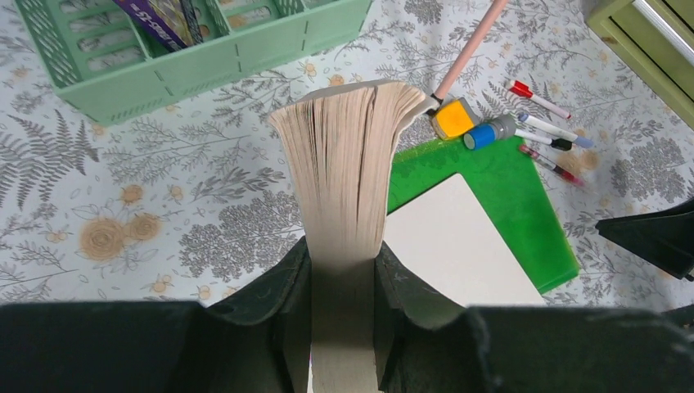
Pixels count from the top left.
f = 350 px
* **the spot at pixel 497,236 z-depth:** 46.1 centimetres.
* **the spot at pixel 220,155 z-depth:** 41.0 centimetres.
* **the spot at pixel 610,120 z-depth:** 54.5 centimetres.
